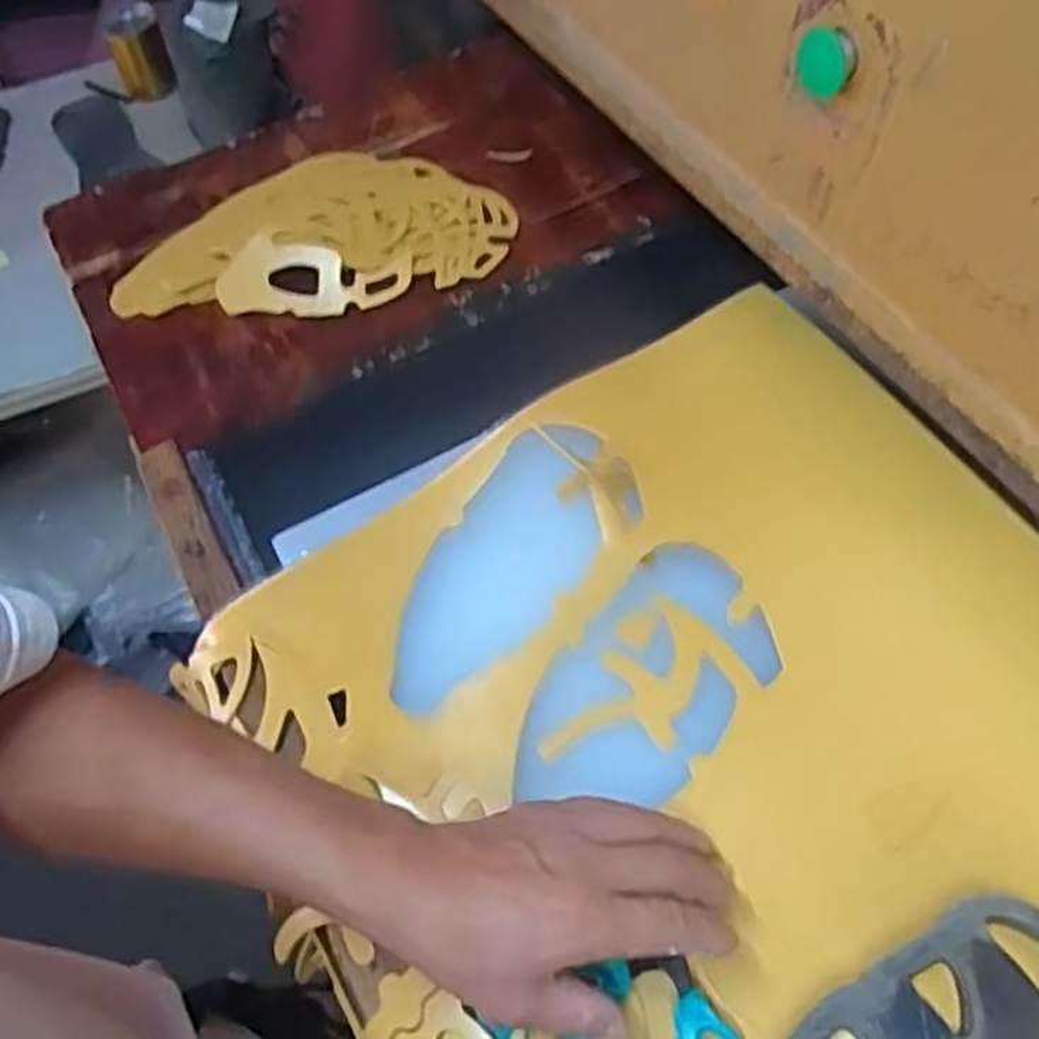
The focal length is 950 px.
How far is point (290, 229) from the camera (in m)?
0.850
